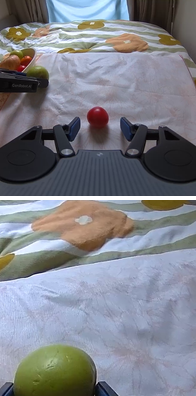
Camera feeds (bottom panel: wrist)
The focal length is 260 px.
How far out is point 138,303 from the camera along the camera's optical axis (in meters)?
0.24

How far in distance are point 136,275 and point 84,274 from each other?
0.06 metres

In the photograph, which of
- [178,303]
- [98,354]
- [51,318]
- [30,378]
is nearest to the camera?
[30,378]

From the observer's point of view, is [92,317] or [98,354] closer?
[98,354]

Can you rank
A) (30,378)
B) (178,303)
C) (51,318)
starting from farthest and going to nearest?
(178,303) > (51,318) > (30,378)

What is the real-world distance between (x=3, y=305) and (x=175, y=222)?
2.207ft

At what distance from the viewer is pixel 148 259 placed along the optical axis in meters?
0.32

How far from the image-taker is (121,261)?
31.0cm

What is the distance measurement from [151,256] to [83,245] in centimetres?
34.0

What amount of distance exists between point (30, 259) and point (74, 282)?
338 mm

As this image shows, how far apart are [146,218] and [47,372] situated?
2.459ft

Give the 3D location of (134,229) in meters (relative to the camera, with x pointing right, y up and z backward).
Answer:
(0.109, 0.200, -0.735)

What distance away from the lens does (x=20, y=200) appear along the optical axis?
0.82m

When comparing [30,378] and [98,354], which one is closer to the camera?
[30,378]

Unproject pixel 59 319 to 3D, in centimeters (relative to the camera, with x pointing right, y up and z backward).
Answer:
(-3.3, -1.8, -21.8)

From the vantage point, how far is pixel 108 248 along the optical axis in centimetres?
66.7

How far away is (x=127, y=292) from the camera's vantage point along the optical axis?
0.25 metres

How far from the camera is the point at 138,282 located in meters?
0.26

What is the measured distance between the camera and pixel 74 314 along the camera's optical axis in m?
0.22

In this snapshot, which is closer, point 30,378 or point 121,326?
point 30,378

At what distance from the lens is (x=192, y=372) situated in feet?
0.63

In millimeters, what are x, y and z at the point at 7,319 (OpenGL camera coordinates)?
(-78, -18, -212)

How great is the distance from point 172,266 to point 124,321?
114 mm
